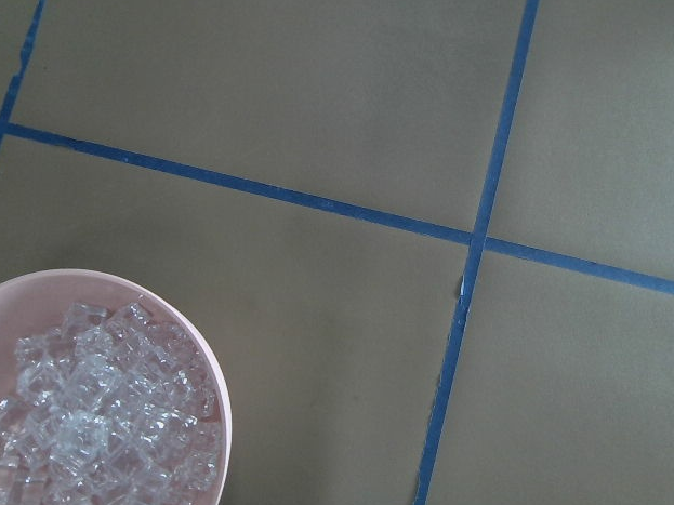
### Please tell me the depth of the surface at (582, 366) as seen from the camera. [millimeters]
376 millimeters

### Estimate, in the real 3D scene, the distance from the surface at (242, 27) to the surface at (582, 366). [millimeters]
382 millimeters

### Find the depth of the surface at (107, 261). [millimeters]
399 millimeters

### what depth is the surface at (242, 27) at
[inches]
16.4 inches

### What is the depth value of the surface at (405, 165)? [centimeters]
39.8 centimeters

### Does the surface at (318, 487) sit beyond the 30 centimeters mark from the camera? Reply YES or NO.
YES

